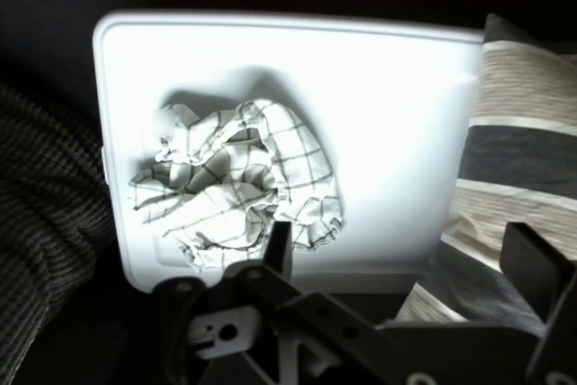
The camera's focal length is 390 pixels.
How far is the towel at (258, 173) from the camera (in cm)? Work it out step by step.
Real size ≈ 26.9 cm
Endpoints: (132, 199), (326, 160)
Size in pixels = sqrt((326 - 132)^2 + (199 - 160)^2) = 198 px
Distance from the camera = focal length * real size / size in pixels = 390 * 26.9 / 198 = 53.0 cm
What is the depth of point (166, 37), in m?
0.490
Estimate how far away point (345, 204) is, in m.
0.583
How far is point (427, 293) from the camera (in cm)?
50.8
